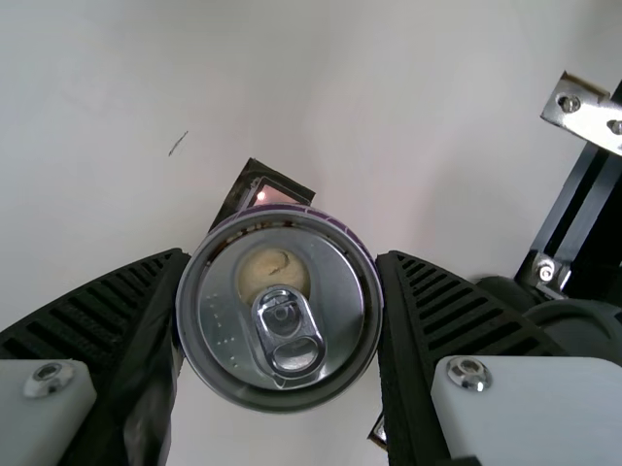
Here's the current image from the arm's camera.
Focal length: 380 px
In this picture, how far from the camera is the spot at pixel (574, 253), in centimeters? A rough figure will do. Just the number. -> 29
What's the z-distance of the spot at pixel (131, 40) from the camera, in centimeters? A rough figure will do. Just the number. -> 30
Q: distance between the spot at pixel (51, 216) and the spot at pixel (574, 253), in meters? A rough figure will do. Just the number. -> 0.41
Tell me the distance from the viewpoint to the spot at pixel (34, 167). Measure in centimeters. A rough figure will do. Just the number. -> 30
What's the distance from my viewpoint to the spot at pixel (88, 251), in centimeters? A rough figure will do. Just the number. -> 30
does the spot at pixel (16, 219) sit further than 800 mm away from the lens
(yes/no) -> no
